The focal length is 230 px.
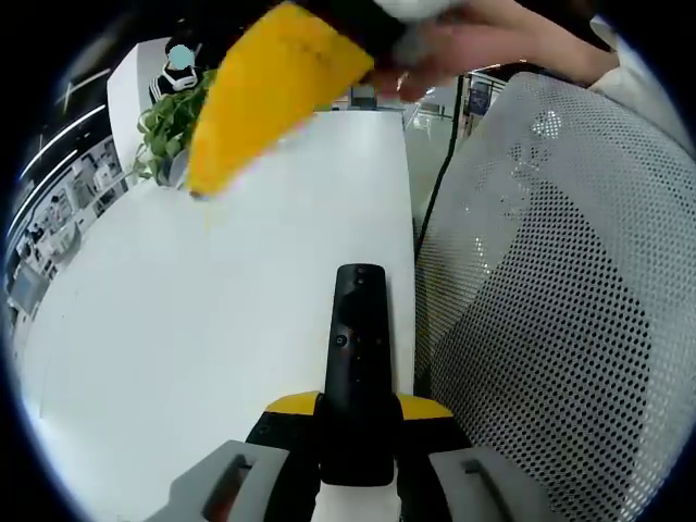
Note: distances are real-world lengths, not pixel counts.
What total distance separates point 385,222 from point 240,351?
195 millimetres

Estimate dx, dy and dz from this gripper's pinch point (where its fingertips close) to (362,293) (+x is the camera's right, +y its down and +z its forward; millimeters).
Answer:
(5, -40, 13)

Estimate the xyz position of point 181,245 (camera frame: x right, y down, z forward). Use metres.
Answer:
(-0.237, -0.041, 0.238)

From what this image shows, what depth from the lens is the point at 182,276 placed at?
0.655 ft

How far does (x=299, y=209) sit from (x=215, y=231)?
0.116 meters

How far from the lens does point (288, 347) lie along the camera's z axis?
15.2cm

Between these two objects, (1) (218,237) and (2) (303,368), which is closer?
(2) (303,368)

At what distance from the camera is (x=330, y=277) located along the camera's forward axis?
0.644 feet

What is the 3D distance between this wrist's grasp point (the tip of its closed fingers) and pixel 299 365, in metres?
0.043

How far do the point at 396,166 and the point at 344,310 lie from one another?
331mm

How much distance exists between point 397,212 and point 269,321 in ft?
0.618

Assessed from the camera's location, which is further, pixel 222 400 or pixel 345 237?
pixel 345 237

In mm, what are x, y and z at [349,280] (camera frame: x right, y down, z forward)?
(-5, 2, 145)

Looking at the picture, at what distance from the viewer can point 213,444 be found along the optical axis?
98mm

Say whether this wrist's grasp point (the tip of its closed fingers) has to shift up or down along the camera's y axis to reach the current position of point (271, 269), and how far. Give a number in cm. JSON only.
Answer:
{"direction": "up", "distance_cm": 5.7}

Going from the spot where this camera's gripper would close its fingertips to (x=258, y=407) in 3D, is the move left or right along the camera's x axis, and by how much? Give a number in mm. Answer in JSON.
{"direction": "left", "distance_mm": 62}

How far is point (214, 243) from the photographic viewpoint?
0.774ft

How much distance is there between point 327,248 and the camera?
0.728 ft

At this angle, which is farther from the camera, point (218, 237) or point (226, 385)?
point (218, 237)

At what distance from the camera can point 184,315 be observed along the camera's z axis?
0.544ft

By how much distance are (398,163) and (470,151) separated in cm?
22.5

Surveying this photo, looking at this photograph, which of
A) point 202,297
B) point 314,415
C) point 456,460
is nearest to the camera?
point 456,460

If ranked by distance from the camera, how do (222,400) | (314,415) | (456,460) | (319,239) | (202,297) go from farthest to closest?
1. (319,239)
2. (202,297)
3. (222,400)
4. (314,415)
5. (456,460)

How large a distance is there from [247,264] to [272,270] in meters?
0.031

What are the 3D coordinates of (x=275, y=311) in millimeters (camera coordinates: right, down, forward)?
(-65, 28, 173)

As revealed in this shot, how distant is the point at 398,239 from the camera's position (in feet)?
0.752

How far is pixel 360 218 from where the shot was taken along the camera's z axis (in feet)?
0.843
